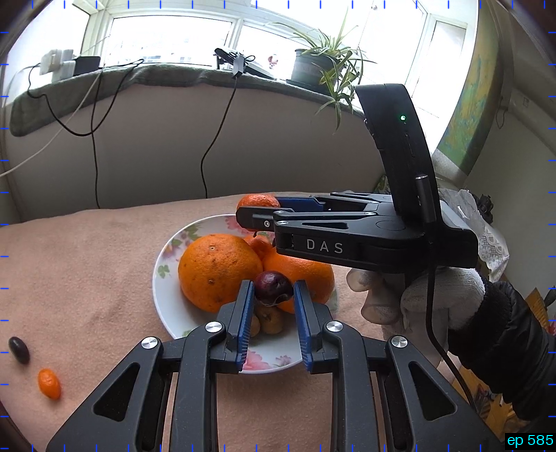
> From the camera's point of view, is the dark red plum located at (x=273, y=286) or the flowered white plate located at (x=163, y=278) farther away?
the flowered white plate
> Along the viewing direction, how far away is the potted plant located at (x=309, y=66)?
413 mm
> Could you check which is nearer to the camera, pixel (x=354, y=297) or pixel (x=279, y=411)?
pixel (x=279, y=411)
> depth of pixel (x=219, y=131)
363 mm
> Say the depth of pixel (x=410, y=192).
94 mm
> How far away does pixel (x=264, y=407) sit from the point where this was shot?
127 mm
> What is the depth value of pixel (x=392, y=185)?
99 mm
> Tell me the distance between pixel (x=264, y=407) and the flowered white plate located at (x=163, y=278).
139 mm
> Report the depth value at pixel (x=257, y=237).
224 mm
